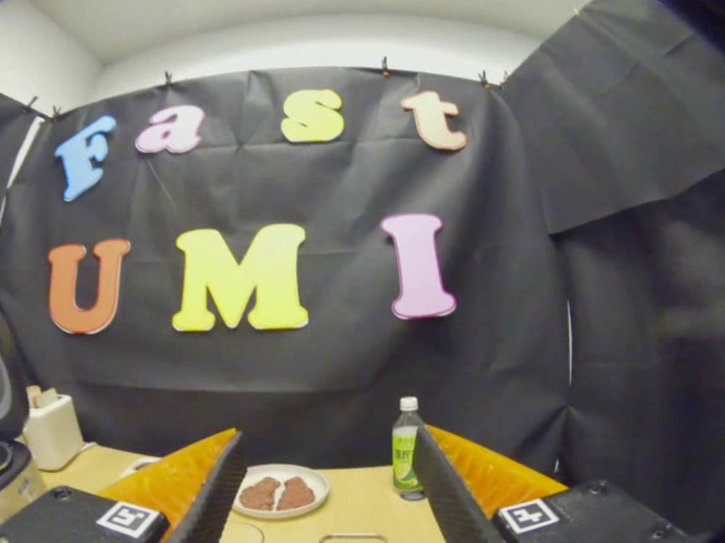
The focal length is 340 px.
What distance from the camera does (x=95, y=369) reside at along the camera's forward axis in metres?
0.66

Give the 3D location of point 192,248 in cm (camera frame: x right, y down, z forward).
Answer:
(-44.2, -7.7, 80.5)

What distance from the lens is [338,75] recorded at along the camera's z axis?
996 millimetres

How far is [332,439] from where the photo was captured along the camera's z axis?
730 millimetres

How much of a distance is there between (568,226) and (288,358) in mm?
868

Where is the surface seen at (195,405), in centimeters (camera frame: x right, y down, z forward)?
(-40.7, 37.0, 69.6)

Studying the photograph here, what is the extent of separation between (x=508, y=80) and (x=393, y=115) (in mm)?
526

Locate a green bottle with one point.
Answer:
(405, 449)

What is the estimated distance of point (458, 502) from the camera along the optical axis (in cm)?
7.9

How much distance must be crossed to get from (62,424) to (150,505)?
77.1 centimetres

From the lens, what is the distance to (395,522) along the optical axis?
0.39 metres

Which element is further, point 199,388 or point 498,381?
point 498,381

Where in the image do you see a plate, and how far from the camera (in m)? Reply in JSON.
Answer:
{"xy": [279, 493], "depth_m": 0.475}

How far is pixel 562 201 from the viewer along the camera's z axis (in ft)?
2.80

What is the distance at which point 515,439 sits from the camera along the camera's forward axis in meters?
0.77

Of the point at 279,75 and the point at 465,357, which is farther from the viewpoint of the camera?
the point at 279,75

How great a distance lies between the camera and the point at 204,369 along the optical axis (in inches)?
28.65

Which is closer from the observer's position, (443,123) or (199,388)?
(199,388)

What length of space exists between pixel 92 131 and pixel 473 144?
1.30 meters
